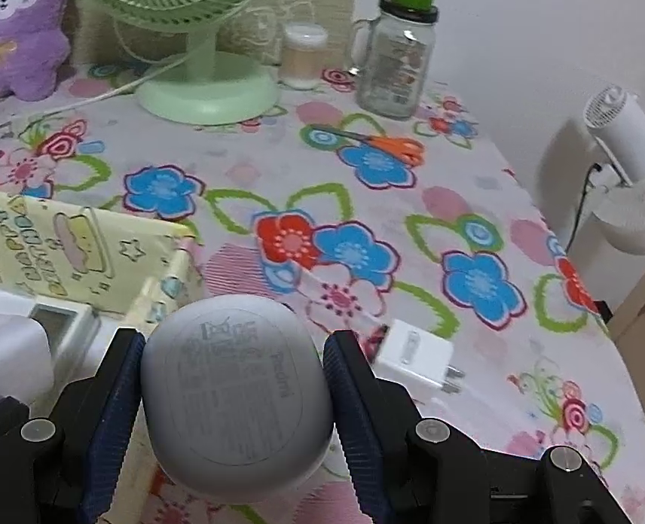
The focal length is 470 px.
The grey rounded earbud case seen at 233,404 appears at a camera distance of 10.0 cm.
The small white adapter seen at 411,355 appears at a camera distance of 28.6 cm.
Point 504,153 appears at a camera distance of 80.3 cm.
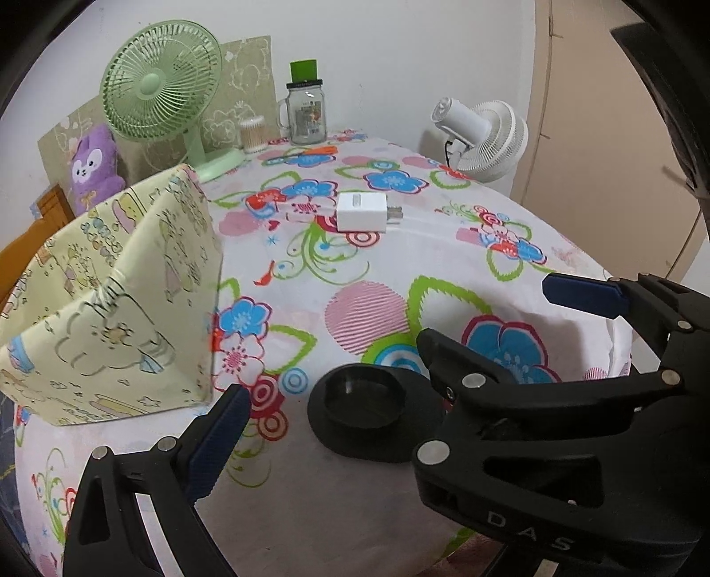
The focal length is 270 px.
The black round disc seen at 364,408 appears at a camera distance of 13.4 cm.
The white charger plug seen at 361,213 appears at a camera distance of 23.0 cm.
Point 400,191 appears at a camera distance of 30.5 cm.
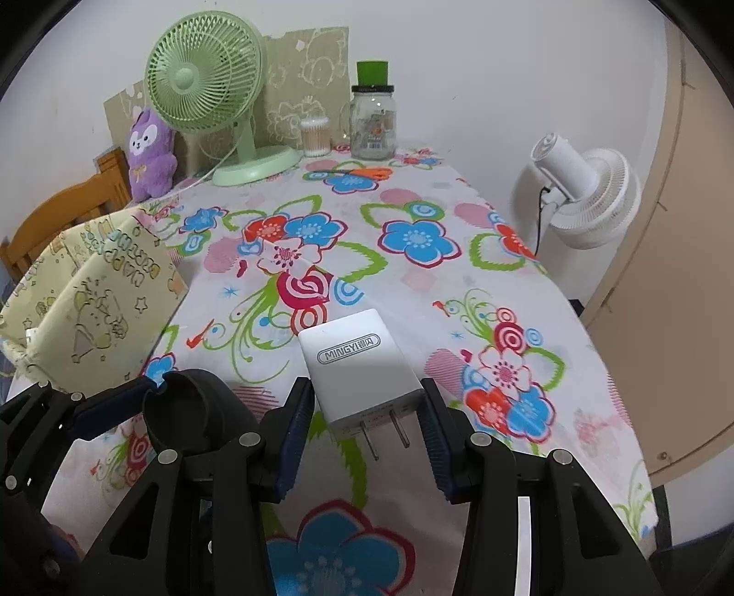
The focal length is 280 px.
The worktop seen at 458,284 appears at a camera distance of 22.8 cm.
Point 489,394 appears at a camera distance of 16.1 cm.
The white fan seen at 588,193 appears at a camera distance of 43.9 cm.
